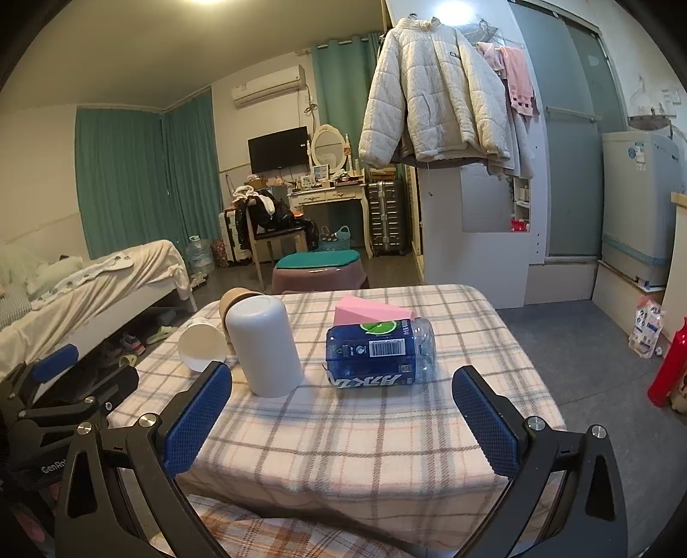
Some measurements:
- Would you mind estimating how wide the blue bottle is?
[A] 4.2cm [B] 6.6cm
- B
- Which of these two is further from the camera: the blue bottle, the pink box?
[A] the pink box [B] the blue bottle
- A
